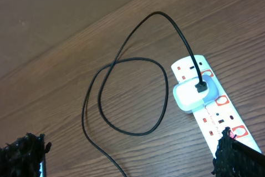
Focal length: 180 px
The forward offset of the socket at x=216, y=119 from the gripper's fingertips along the approach axis is 0.17 metres.
From the end effector fingertips to the white adapter at x=188, y=96 it is 0.22 metres.
Aligning the TCP with the socket at x=216, y=119 requires a shift to the right.
